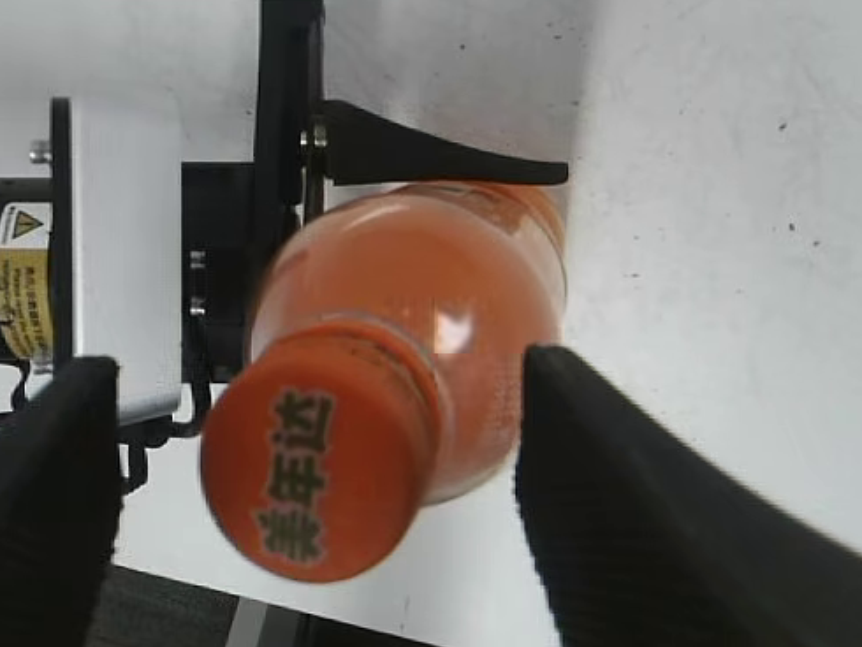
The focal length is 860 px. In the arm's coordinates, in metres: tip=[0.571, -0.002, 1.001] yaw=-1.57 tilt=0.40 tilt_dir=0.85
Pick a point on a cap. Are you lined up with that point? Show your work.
Cap: at (319, 472)
Spot straight below the gripper: (321, 418)
Error right in the image ≈ 0.004 m
Error up in the image ≈ -0.001 m
Image right, in the arm's axes = (cos(yaw), sin(yaw)) = (cos(-1.57), sin(-1.57)) = (0.001, -1.000)
Image up, in the arm's axes = (-sin(yaw), cos(yaw)) = (1.000, 0.001)
Move = error right × image right + error up × image up = 0.004 × (0.001, -1.000) + (-0.001) × (1.000, 0.001) = (-0.001, -0.004) m
Goal = tip + move = (0.571, -0.002) + (-0.001, -0.004) = (0.570, -0.006) m
Length of the move = √((-0.001)² + (-0.004)²) = 0.004 m
Lined up (within 0.02 m)? 0.004 < 0.02, so yes
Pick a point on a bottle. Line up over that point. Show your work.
Bottle: at (449, 296)
Spot straight below the gripper: (321, 418)
Error right in the image ≈ 0.013 m
Error up in the image ≈ 0.012 m
Image right, in the arm's axes = (cos(yaw), sin(yaw)) = (cos(-1.57), sin(-1.57)) = (0.001, -1.000)
Image up, in the arm's axes = (-sin(yaw), cos(yaw)) = (1.000, 0.001)
Move = error right × image right + error up × image up = 0.013 × (0.001, -1.000) + 0.012 × (1.000, 0.001) = (0.012, -0.013) m
Goal = tip + move = (0.571, -0.002) + (0.012, -0.013) = (0.583, -0.015) m
Length of the move = √(0.012² + (-0.013)²) = 0.018 m
Lined up to begin with (within 0.02 m)? 0.018 < 0.02, so yes
